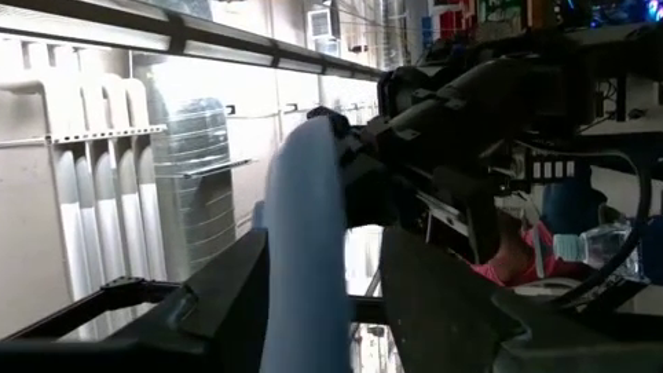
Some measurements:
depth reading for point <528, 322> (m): 0.06
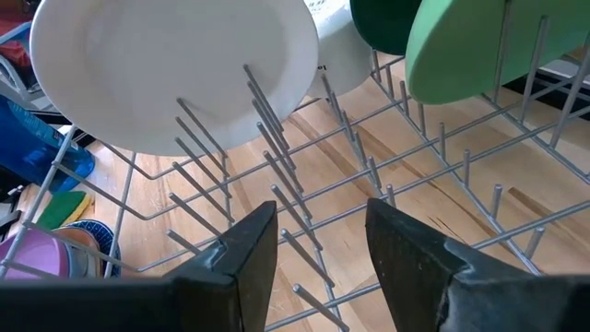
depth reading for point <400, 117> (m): 0.35
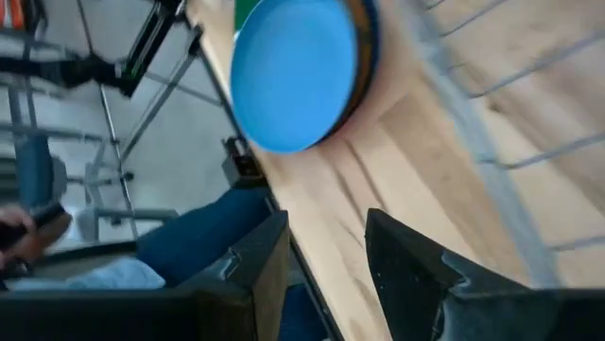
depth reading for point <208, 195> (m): 1.75
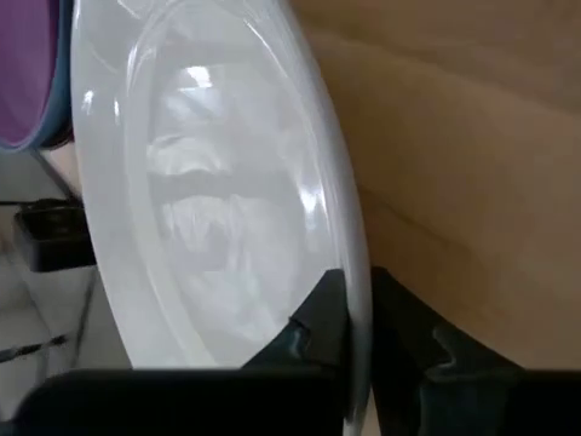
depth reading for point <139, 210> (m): 0.22
